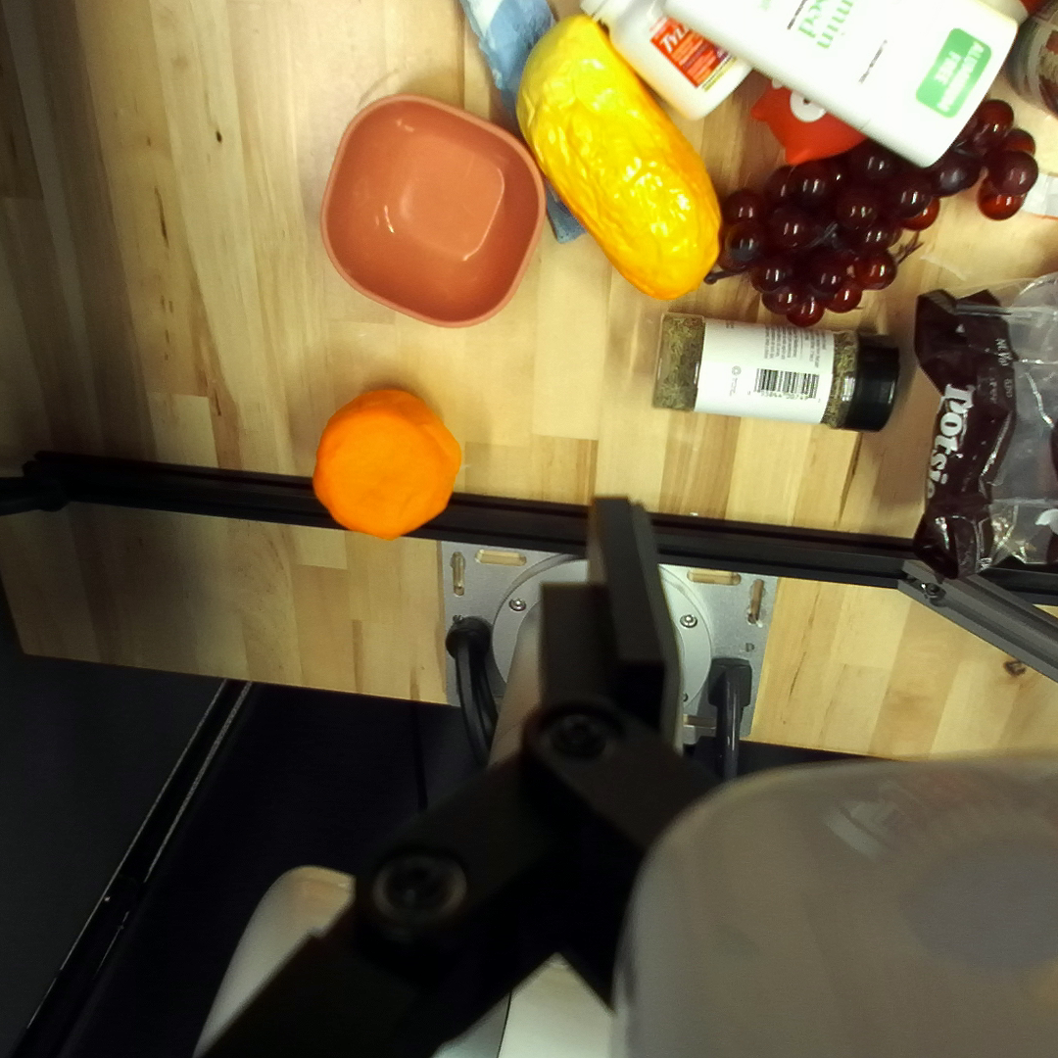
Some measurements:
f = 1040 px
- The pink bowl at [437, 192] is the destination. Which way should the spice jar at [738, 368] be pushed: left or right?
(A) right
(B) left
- (B)
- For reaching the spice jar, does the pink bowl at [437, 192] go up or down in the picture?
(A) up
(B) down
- (B)
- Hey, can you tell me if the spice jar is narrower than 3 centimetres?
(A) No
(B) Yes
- (A)
